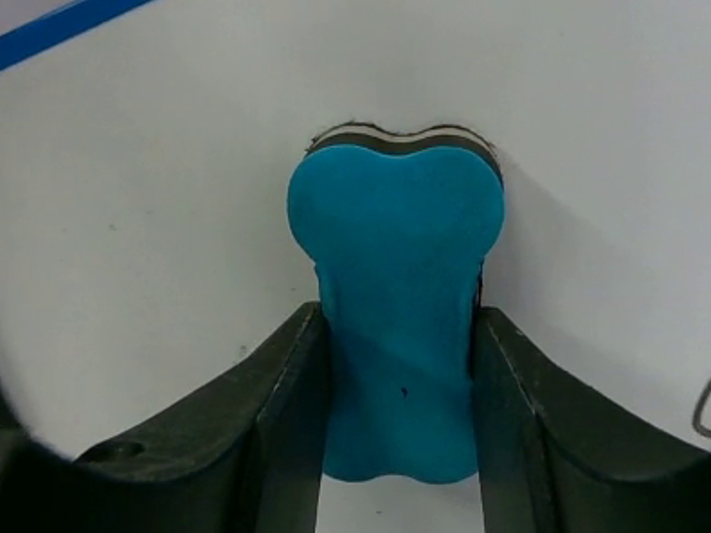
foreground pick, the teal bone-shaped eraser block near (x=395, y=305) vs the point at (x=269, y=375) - The point at (x=269, y=375)
